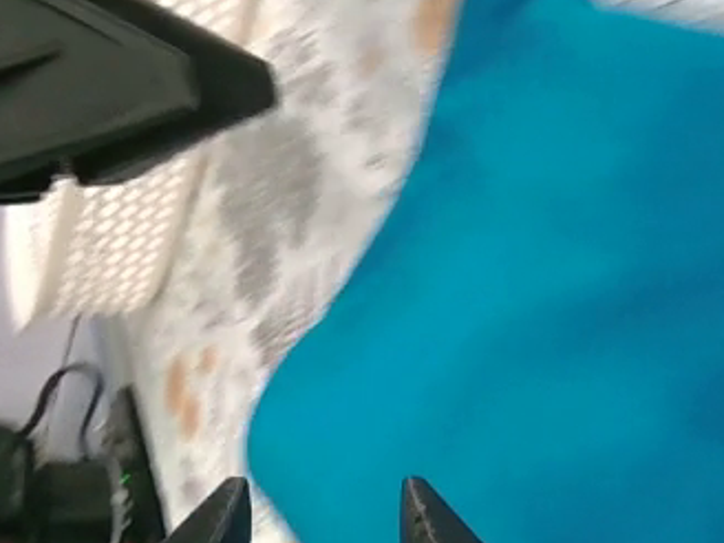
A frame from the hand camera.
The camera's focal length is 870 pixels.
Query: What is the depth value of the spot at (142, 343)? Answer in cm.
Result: 62.9 cm
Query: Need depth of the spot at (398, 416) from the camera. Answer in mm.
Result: 288 mm
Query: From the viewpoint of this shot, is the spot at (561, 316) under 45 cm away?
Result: Yes
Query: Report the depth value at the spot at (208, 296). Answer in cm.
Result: 52.1 cm
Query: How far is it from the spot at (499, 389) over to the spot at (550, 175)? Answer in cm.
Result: 6.4 cm
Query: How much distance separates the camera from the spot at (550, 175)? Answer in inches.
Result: 10.2 in
